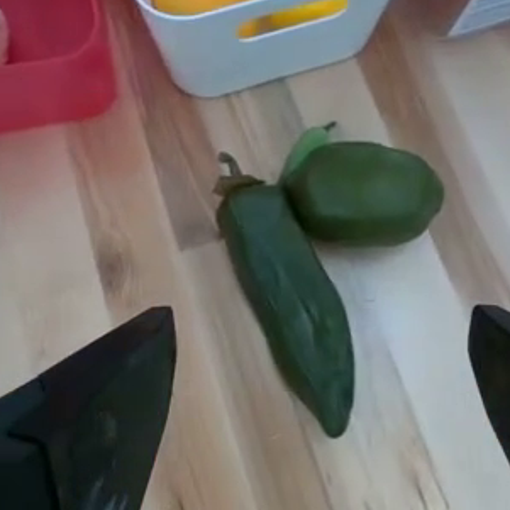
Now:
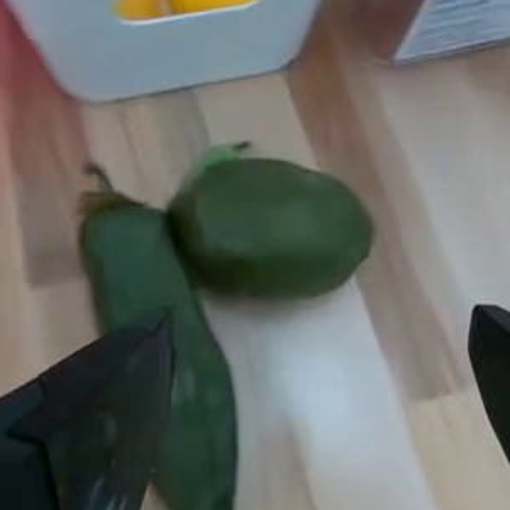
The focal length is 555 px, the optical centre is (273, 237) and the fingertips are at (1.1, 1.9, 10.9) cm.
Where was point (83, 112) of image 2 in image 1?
[199, 105]
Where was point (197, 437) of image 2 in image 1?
[325, 354]
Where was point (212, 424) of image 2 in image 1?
[334, 343]
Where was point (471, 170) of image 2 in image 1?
out of view
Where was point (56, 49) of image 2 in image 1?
[186, 64]
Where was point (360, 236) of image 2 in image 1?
[432, 199]
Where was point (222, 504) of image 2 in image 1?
[346, 395]
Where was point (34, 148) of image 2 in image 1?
[165, 137]
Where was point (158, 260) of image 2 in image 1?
[283, 225]
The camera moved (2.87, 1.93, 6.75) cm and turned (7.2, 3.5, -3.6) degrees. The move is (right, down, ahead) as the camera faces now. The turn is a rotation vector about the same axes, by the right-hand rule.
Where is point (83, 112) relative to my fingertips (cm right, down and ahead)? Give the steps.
Same point in image 1: (199, 105)
Lens distortion: small
Corrected for the turn = (199, 105) rotated by (-7.2, -3.5, 3.6) degrees = (172, 171)
Parallax in x = 172 - 83 = 89 px
Pixels from centre = 172 - 273 = -101 px
Depth = (focal length * move right - pixels from centre * move ahead) / parallax = (555 * 2.87 - (-101) * 6.75) / 89 = (1592.85 - (-681.75)) / 89 = 2274.6 / 89 = 25.6 cm
Right of the camera = (x - centre x) * depth / focal length = (83 - 273) * 25.6 / 555 = -8.8 cm
Down from the camera = (y - centre y) * depth / focal length = (112 - 237) * 25.6 / 555 = -5.8 cm
Offset = (right, down, depth) - fingertips = (-8.8, -5.8, 25.6) - (1.1, 1.9, 10.9) = (-9.9, -7.7, 14.7) cm
Would closing now pinch that exact spot? no
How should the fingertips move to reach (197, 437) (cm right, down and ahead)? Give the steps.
Same point in image 1: (325, 354)
Lens distortion: small
Corrected for the turn = (325, 354) rotated by (-7.2, -3.5, 3.6) degrees = (282, 431)
Parallax in x = 282 - 197 = 85 px
Pixels from centre = 282 - 273 = 9 px
Depth = (focal length * move right - pixels from centre * move ahead) / parallax = (555 * 2.87 - 9 * 6.75) / 85 = (1592.85 - 60.75) / 85 = 1532.1 / 85 = 18.0 cm
Right of the camera = (x - centre x) * depth / focal length = (197 - 273) * 18.0 / 555 = -2.5 cm
Down from the camera = (y - centre y) * depth / focal length = (437 - 237) * 18.0 / 555 = 6.5 cm
Offset = (right, down, depth) - fingertips = (-2.5, 6.5, 18.0) - (1.1, 1.9, 10.9) = (-3.6, 4.6, 7.1) cm
Would closing now pinch that exact spot? no
